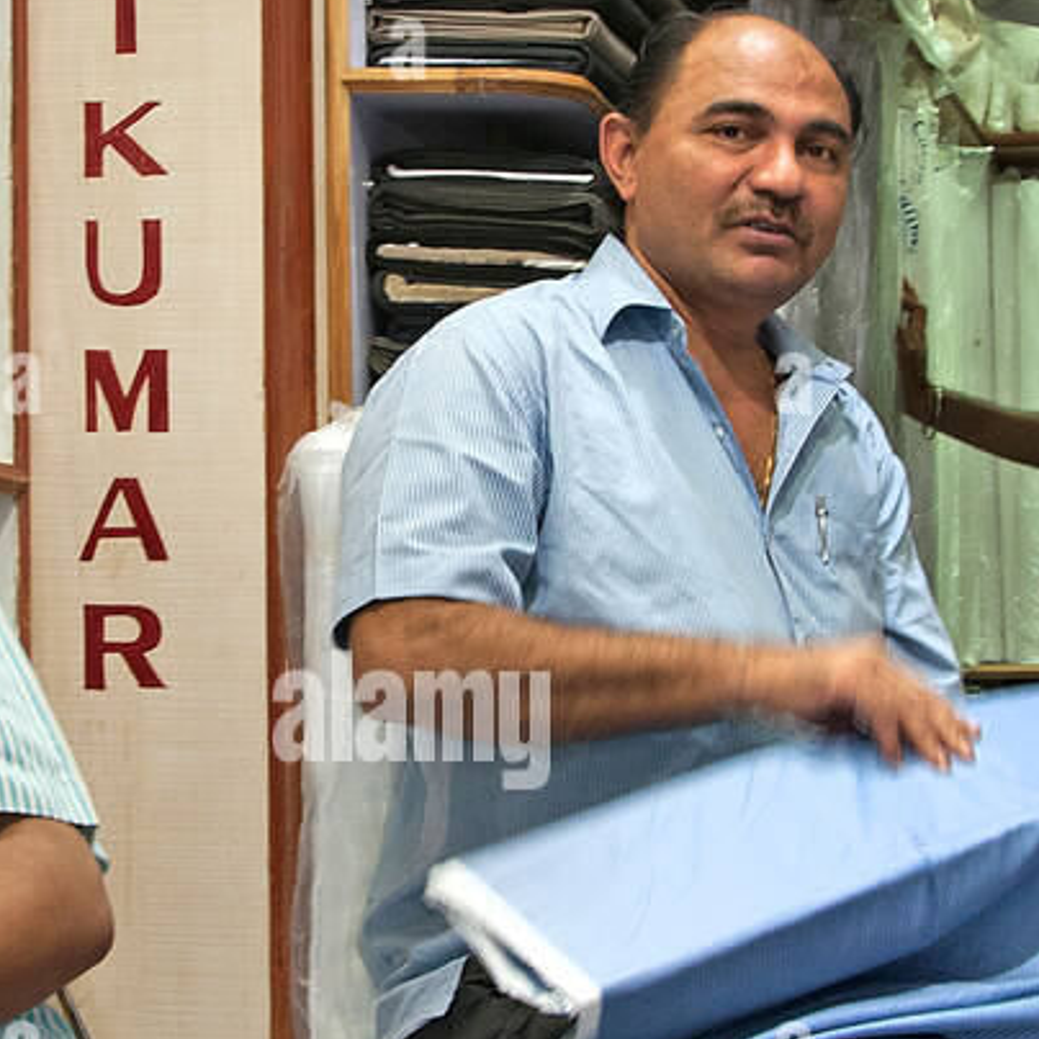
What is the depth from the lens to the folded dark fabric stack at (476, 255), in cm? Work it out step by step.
Edge pixels: (365, 220), (615, 220)
Physical size across the line of sight ≈ 25.5 cm
Size in the image = 615 − 365 = 250 px
Focal length ≈ 2920 px
Distance from the camera = focal length × physical size ÷ size in the image = 2920 × 25.5 ÷ 250 = 297.8 cm
